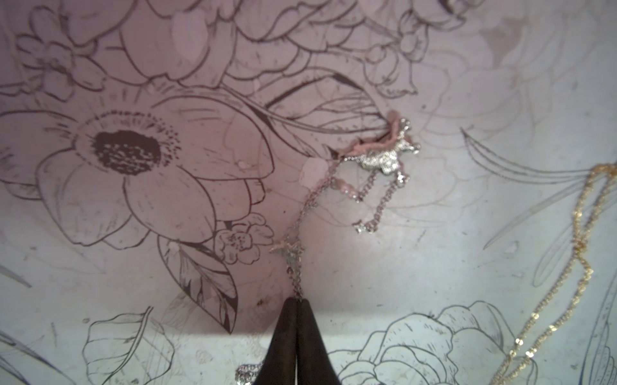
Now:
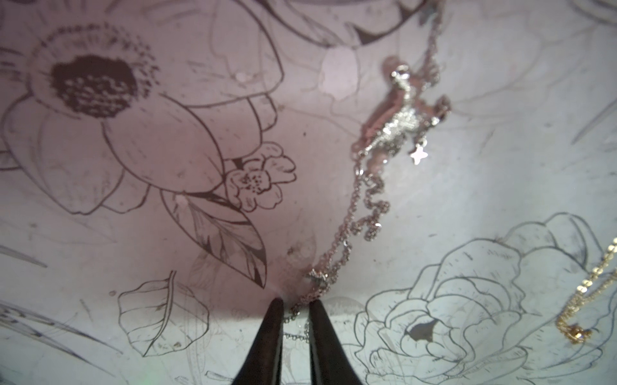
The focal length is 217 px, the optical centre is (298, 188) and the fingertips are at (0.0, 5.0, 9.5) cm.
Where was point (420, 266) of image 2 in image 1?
[369, 331]
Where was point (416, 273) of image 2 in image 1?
[366, 337]
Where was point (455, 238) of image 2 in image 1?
[398, 310]
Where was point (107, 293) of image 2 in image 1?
[81, 320]
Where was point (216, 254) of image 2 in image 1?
[193, 297]
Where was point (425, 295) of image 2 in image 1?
[373, 359]
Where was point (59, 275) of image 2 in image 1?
[40, 296]
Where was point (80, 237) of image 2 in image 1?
[73, 265]
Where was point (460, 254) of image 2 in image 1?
[402, 324]
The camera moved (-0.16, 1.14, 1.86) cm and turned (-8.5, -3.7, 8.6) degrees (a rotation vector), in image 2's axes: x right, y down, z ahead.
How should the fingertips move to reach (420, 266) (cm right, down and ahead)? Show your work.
In image 1: (369, 331)
Lens distortion: small, but non-square pixels can throw off triangulation
Depth by eye ≈ 8.7 cm
Right of the camera ≈ 5.0 cm
Down from the camera ≈ 2.9 cm
From the fingertips = (right, down, depth) - fingertips = (5.0, 2.9, 8.7) - (0.0, 5.0, 9.5) = (5.0, -2.1, -0.8) cm
Between the fingers? no
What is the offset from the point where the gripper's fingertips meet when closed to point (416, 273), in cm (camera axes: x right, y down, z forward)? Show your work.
In image 1: (366, 337)
Lens distortion: small, but non-square pixels can throw off triangulation
Depth by eye ≈ 8.9 cm
Right of the camera ≈ 4.9 cm
Down from the camera ≈ 3.3 cm
From the fingertips = (right, down, depth) - fingertips = (4.9, 3.3, 8.9) - (0.0, 5.0, 9.5) = (4.9, -1.7, -0.6) cm
Between the fingers? no
